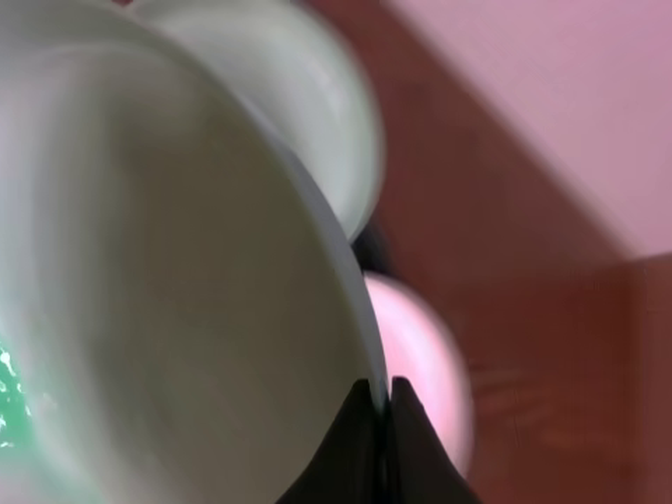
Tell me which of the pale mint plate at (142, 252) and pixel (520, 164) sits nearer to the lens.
The pale mint plate at (142, 252) is nearer.
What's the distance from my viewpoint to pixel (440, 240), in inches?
Somewhere near 17.1 in.
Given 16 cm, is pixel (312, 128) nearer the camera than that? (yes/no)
No
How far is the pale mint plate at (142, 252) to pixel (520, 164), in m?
My estimate is 0.530 m.
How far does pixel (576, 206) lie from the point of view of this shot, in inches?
24.6 in, roughly.
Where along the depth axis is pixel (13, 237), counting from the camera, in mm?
125 mm, roughly.
